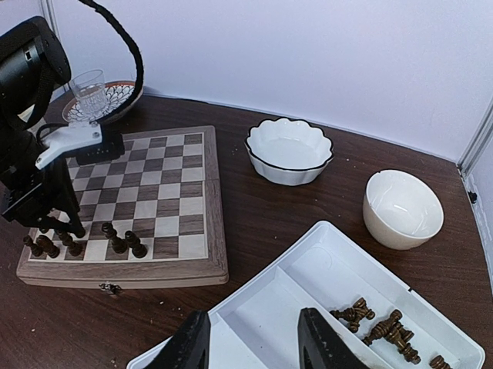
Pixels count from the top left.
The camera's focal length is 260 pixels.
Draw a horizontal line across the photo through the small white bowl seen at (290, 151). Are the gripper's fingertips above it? No.
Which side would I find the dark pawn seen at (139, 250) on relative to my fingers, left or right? Left.
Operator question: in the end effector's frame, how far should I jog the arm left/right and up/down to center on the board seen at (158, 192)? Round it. 13 cm left, 6 cm down.
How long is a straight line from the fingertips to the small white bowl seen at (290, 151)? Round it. 37 cm.
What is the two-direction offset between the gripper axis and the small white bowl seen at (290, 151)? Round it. 6 cm right, 4 cm down.
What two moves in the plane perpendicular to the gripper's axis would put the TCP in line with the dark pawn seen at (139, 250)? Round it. 13 cm left, 9 cm down.
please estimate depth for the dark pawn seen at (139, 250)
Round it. 27 cm.
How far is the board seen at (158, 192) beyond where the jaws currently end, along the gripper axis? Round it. 25 cm.
